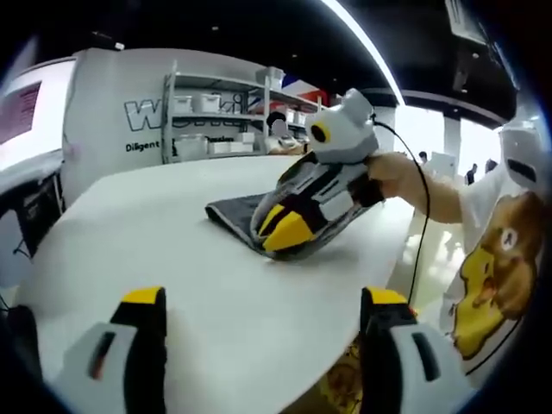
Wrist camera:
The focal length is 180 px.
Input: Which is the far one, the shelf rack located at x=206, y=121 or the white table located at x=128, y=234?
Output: Of the shelf rack located at x=206, y=121 and the white table located at x=128, y=234, the more remote from the camera is the shelf rack.
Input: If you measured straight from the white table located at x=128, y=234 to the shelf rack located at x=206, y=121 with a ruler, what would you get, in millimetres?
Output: A string stretched from the white table located at x=128, y=234 to the shelf rack located at x=206, y=121 would measure 2898 millimetres.
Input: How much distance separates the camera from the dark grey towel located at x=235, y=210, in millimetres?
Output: The camera is separated from the dark grey towel located at x=235, y=210 by 265 millimetres.
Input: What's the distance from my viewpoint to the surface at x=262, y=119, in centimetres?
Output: In this image, the depth of the surface at x=262, y=119 is roughly 259.1 centimetres.
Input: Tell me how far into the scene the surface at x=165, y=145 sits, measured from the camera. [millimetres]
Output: The surface at x=165, y=145 lies at roughly 2221 millimetres from the camera.
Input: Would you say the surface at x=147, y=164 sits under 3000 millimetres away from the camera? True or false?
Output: true
